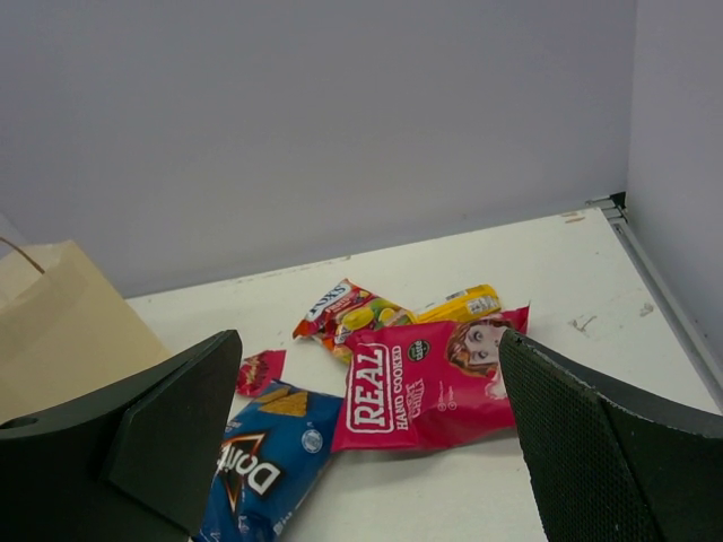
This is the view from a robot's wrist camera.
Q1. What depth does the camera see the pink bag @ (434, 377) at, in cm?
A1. 49.5 cm

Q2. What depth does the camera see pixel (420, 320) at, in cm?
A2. 63.2 cm

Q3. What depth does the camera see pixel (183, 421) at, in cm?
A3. 10.6 cm

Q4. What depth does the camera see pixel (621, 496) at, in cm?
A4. 7.7 cm

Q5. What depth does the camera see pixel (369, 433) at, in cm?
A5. 46.8 cm

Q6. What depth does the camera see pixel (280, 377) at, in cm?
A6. 65.4 cm

